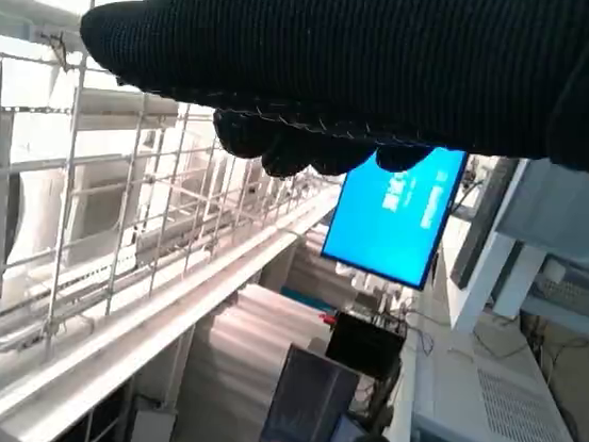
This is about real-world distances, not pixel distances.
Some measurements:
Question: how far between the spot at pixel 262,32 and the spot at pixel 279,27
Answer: 3 mm

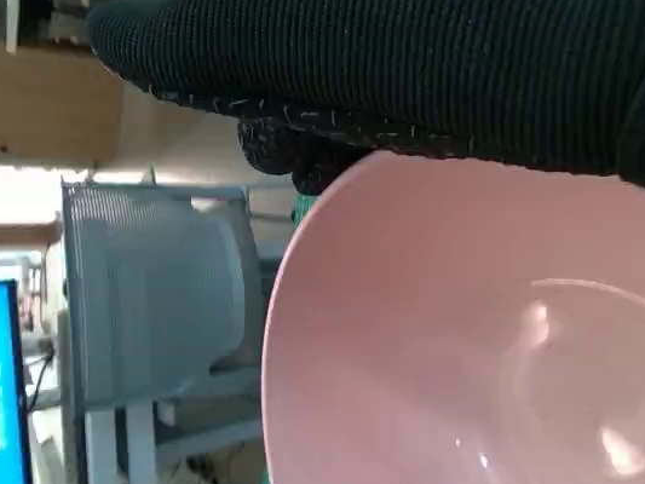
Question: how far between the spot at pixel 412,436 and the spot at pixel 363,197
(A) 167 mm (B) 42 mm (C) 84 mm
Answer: C

